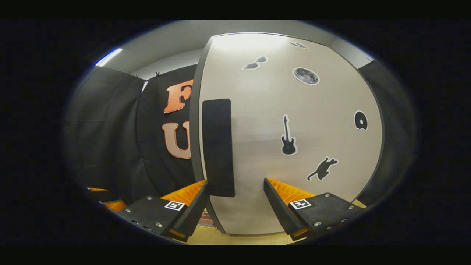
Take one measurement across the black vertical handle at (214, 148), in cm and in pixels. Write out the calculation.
Real size ≈ 3.3 cm
Opposite edges: (203, 149), (232, 147)
Size in pixels = √((232 − 203)² + (149 − 147)²) = 29 px
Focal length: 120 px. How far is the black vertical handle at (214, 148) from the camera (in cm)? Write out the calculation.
Depth = focal length × real size ÷ size in pixels = 120 × 3.3 ÷ 29 = 13.7 cm
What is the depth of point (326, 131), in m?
0.132
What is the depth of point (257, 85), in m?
0.151
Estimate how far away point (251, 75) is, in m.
0.153
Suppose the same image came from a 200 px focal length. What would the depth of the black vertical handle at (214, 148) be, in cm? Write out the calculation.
Depth = focal length × real size ÷ size in pixels = 200 × 3.3 ÷ 29 = 22.8 cm
